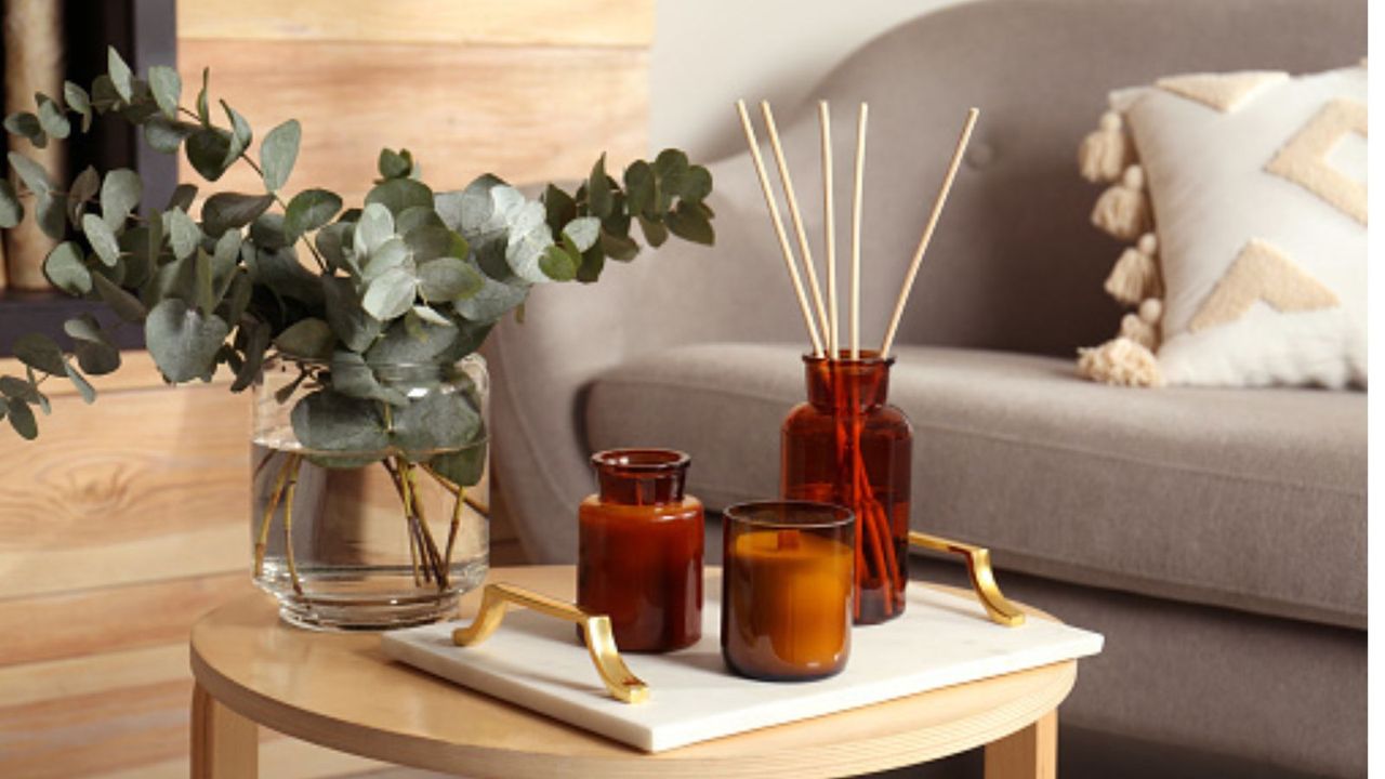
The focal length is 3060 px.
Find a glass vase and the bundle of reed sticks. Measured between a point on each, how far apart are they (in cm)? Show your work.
Glass vase: at (369, 491), depth ≈ 191.1 cm
Bundle of reed sticks: at (831, 345), depth ≈ 193.2 cm
Difference in the image plane ≈ 30.4 cm
Depth difference = 193.2 - 191.1 = 2.1 cm
Straight-line distance = sqrt(difference in the image plane^2 + depth difference^2) = sqrt(30.4^2 + 2.1^2) = 30.5 cm
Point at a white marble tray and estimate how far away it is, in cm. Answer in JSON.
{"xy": [731, 699], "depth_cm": 172.3}
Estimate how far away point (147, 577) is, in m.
2.75
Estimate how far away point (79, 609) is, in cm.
269.8
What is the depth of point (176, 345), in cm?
182.4
